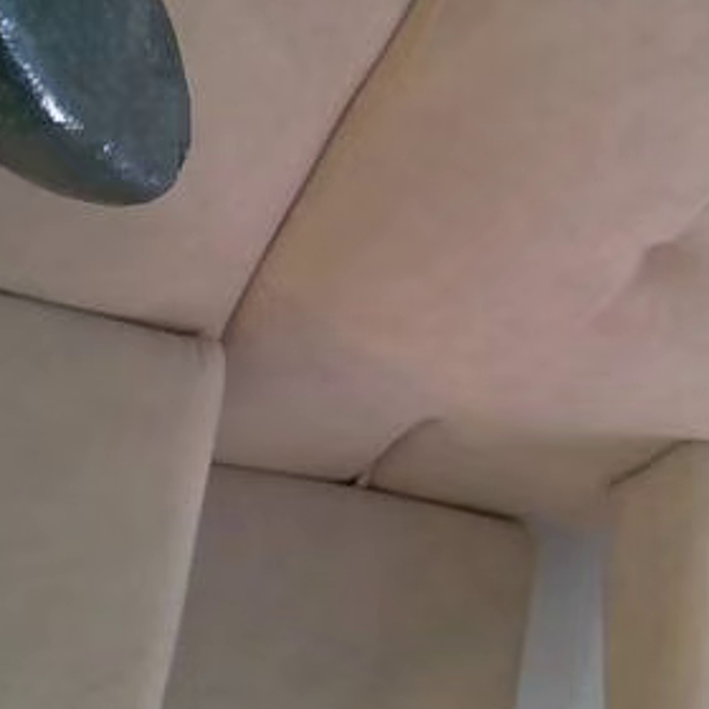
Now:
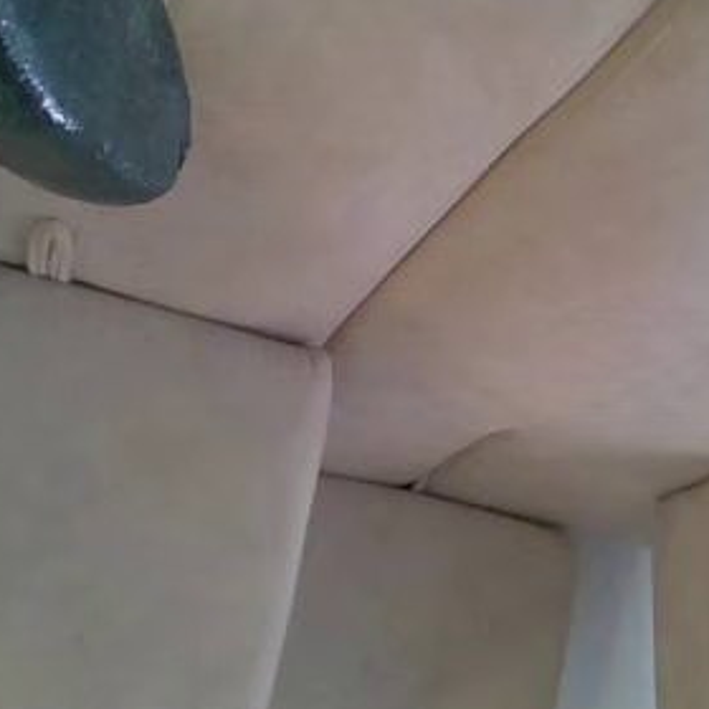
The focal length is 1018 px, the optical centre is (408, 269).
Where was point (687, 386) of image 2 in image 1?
[592, 361]
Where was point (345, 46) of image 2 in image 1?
hidden
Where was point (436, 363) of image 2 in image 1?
[331, 348]
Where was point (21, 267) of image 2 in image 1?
out of view
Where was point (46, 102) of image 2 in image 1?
on the gripper
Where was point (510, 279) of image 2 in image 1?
[378, 255]
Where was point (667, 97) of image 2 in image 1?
[481, 47]
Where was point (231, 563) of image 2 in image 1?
[115, 559]
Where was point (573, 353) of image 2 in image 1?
[464, 331]
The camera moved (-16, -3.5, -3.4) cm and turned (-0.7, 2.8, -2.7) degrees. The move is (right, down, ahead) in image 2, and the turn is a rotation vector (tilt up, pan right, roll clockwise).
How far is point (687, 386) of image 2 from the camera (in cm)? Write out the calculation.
In image 1: (592, 361)
Lens distortion: small
With the camera's turn undone = (592, 361) rotated by (0.7, -2.8, 2.7) degrees = (537, 355)
Shift in x = 537 - 687 = -150 px
Pixels from centre = 537 - 408 = 129 px
Depth = (focal length × move right - pixels from centre × move ahead) / shift = (1018 × (-16) - 129 × (-3.4)) / (-150) = (-16288 - (-438.6)) / (-150) = -15849.4 / (-150) = 105.7 cm
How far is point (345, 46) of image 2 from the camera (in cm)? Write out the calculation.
In image 1: hidden, so can't triangulate
Depth by eye ≈ 67.4 cm
